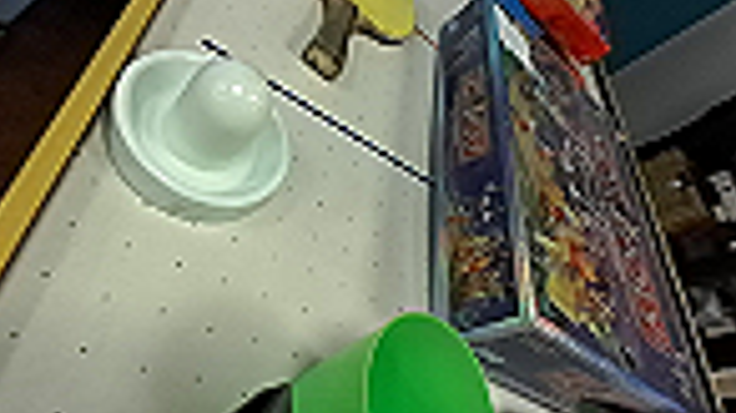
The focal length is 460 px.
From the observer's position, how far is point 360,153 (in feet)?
1.193

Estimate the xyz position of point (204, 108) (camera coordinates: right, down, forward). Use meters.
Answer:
(-0.083, -0.050, 0.229)

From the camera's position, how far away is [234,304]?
0.244m

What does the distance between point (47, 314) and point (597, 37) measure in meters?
0.805

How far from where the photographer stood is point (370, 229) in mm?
335

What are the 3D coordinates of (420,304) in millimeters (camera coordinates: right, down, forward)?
(38, 72, 335)

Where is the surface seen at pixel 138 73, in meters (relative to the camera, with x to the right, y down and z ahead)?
(-0.121, -0.070, 0.239)

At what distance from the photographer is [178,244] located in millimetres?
238

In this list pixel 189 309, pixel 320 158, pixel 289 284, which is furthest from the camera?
pixel 320 158

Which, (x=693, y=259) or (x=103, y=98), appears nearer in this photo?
(x=103, y=98)

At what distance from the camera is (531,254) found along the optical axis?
30.1cm

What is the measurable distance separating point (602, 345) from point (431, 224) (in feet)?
0.489

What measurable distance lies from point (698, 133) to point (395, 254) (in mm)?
2006

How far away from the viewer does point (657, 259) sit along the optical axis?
499mm

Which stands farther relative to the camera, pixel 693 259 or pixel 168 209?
pixel 693 259

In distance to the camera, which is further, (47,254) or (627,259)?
(627,259)

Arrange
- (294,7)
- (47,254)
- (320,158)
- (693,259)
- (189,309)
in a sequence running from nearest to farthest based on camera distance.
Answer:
(47,254) < (189,309) < (320,158) < (294,7) < (693,259)

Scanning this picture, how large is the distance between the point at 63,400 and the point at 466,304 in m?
0.226

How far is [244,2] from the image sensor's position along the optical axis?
0.356 meters

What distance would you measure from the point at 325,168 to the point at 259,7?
0.146 m

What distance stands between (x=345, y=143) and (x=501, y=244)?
5.48 inches

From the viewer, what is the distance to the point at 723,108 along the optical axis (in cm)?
181.9

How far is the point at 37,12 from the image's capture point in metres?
1.059
